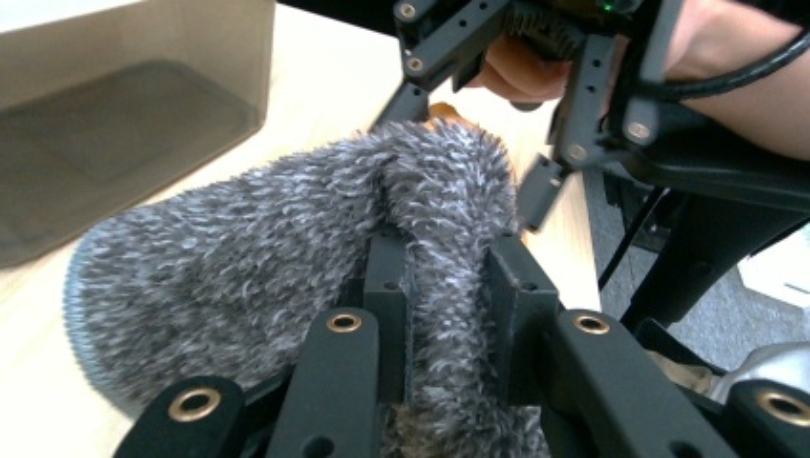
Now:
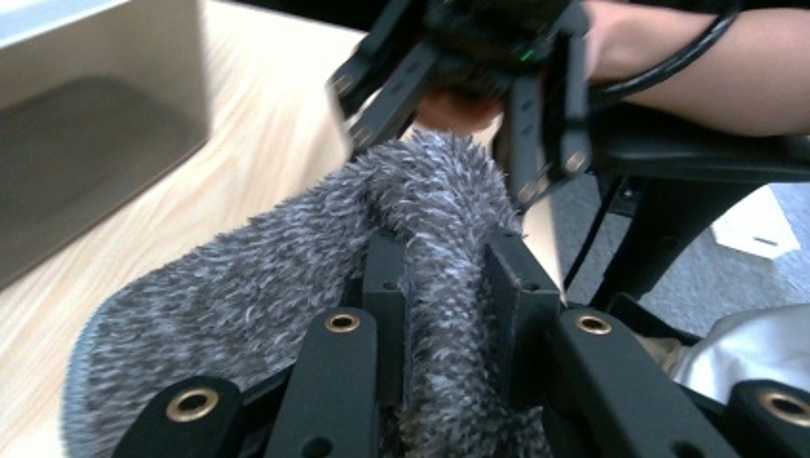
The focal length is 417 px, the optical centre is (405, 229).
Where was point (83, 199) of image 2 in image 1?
[148, 166]
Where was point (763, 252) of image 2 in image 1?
[793, 300]
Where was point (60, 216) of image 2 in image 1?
[126, 179]
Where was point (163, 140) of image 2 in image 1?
[224, 119]
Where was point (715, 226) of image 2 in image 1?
[743, 267]
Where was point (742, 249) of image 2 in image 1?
[771, 294]
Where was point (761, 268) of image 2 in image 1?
[791, 316]
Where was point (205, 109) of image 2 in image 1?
[264, 99]
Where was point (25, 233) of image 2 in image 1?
[96, 191]
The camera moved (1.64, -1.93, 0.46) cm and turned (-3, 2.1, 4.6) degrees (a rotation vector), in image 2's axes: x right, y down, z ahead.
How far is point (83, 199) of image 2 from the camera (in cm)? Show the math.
Match in image 1: (148, 166)
Lens distortion: small
With the camera's turn undone = (148, 166) rotated by (3, -2.1, -4.6) degrees = (119, 164)
Shift in x = 119 - 83 = 36 px
Pixels from centre = 119 - 405 = -286 px
Depth = (focal length * move right - pixels from centre * move ahead) / shift = (417 * 1.64 - (-286) * 0.46) / 36 = (683.88 - (-131.56)) / 36 = 815.44 / 36 = 22.7 cm
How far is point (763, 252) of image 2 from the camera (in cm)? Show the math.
Match in image 1: (793, 300)
Lens distortion: small
With the camera's turn undone = (793, 300) rotated by (3, -2.1, -4.6) degrees = (767, 246)
Shift in y = 246 - 252 = -6 px, too small to triangulate
Depth ~ 132.5 cm
